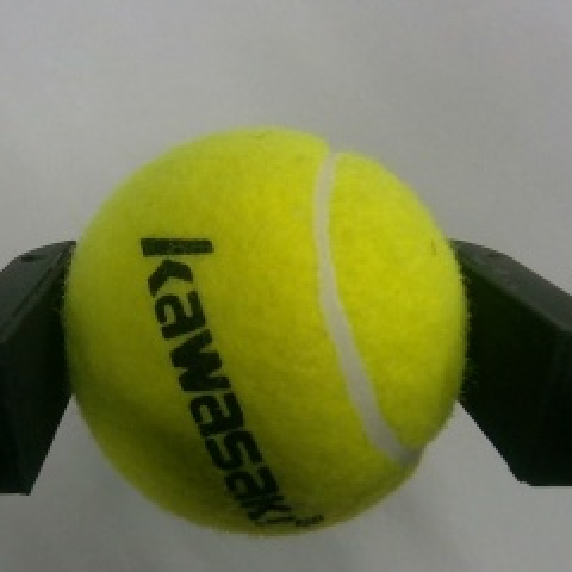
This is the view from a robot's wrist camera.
- How much jaw opening does the tennis ball require in cm?
- about 6.1 centimetres
- Please report the distance between the lens and the tennis ball. Answer in cm.
- about 6.7 centimetres
